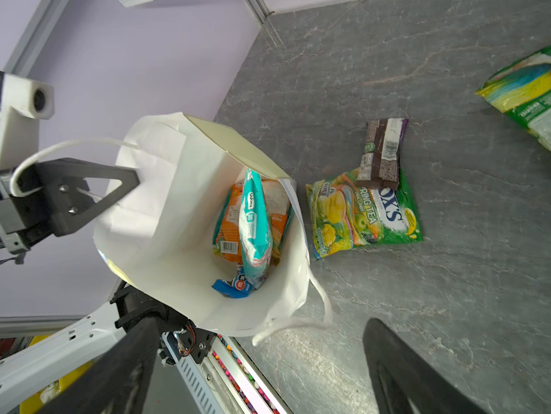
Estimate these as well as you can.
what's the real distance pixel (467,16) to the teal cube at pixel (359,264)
I can't answer that: there isn't a teal cube in the photo.
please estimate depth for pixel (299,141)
The distance from the camera to pixel (299,141) is 48.6 cm.
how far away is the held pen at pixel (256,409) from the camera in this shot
I can't answer that: there isn't a held pen in the photo.
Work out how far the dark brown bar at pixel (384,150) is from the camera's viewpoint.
The dark brown bar at pixel (384,150) is at a depth of 36.5 cm.
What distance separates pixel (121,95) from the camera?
From the lens, pixel (121,95) is about 52.6 cm away.
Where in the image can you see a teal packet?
(255,222)
